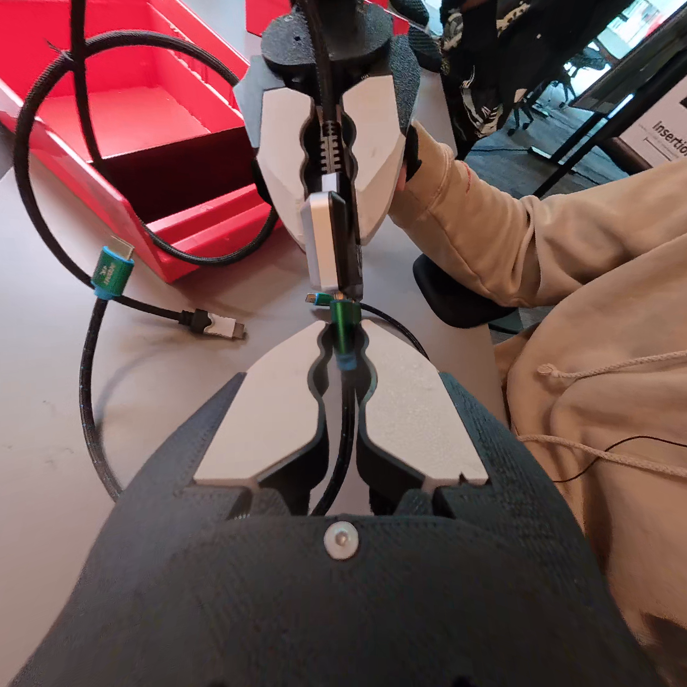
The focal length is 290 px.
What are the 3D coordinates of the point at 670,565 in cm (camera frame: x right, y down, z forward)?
(24.5, 16.7, 21.6)

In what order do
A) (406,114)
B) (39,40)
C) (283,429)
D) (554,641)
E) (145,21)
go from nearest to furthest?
(554,641) < (283,429) < (406,114) < (39,40) < (145,21)

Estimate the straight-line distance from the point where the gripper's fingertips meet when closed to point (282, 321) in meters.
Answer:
0.177

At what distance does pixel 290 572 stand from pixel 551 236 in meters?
0.395

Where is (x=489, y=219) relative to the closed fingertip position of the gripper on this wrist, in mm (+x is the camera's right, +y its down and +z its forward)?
(160, -127, 172)

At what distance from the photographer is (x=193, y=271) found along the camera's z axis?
29.8 cm

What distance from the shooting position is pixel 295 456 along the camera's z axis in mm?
68

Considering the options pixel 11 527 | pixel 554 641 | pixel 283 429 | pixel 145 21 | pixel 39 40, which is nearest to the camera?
pixel 554 641

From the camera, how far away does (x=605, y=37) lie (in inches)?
87.21

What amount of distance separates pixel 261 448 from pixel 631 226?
0.397 metres

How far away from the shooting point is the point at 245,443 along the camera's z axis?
71mm

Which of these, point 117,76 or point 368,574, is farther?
point 117,76

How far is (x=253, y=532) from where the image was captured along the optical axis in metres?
0.051

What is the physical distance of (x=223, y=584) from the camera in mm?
45

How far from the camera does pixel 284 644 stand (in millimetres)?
39

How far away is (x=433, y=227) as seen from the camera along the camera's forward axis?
0.310 m

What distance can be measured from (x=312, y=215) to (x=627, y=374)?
12.77 inches

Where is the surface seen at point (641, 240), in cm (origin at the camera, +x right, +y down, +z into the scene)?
(29.0, -10.0, 28.0)

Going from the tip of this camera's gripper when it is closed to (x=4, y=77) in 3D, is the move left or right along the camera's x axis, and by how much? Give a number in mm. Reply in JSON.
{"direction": "left", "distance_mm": 337}

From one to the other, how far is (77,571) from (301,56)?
0.333 metres

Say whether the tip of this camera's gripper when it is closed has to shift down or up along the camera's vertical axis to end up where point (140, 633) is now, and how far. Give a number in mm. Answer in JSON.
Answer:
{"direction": "down", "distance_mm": 49}

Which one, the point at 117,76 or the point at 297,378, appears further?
the point at 117,76

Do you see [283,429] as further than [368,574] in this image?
Yes

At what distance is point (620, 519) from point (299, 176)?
367mm

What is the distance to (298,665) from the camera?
0.038 m

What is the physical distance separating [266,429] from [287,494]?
0.65 inches

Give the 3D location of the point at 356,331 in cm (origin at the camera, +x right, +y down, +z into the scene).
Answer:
(0.5, -0.5, 12.1)
